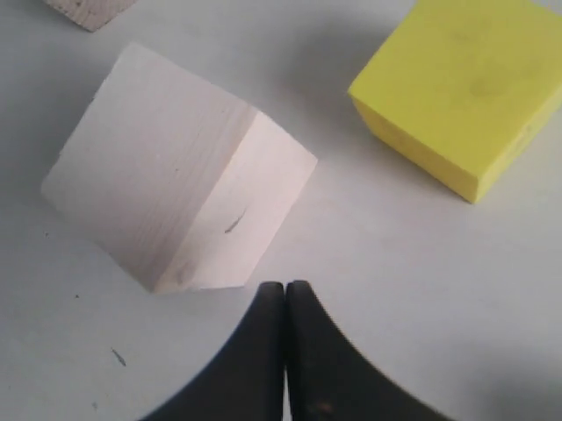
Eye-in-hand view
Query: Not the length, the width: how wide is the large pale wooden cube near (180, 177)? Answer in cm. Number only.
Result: 10.9
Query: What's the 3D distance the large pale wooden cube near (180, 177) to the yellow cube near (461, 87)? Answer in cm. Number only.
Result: 10.9
